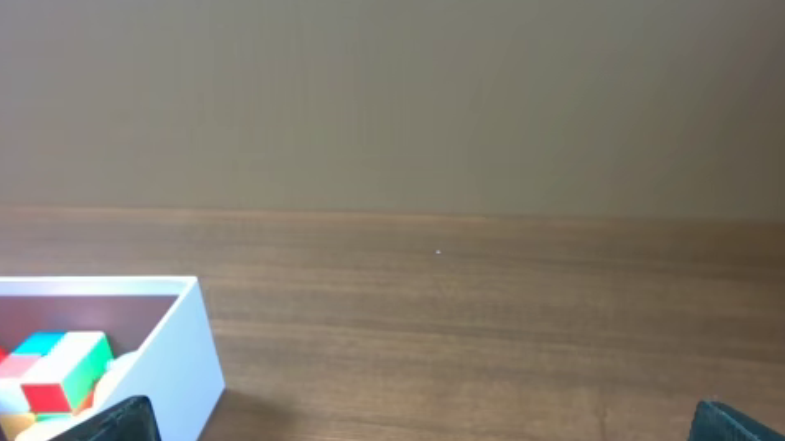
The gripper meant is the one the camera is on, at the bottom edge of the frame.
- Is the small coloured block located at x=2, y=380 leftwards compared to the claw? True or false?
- True.
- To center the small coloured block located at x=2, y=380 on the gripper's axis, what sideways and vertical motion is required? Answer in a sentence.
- To line the gripper up with the small coloured block located at x=2, y=380 in its own frame, it should move 25.2 cm left and 14.0 cm down.
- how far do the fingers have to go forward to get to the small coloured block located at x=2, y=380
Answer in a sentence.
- Along where the gripper points, the separation between its tips and the small coloured block located at x=2, y=380 is 17.2 cm.
